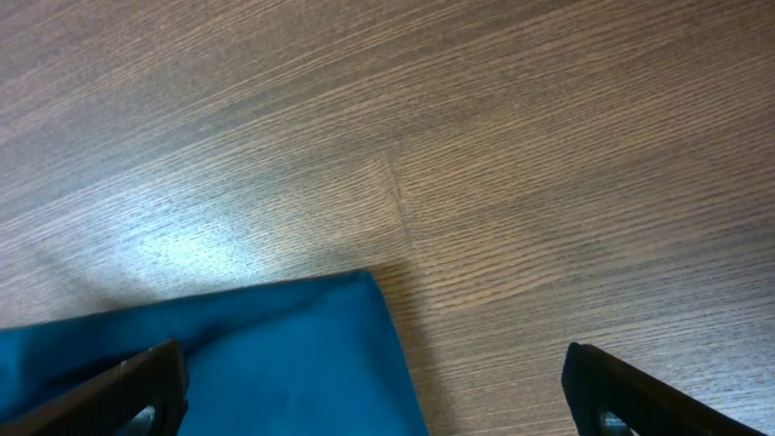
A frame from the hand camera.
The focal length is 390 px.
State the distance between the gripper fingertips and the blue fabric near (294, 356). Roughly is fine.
6 in.
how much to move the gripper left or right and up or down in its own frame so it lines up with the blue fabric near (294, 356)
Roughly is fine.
2 in left; 4 in down.
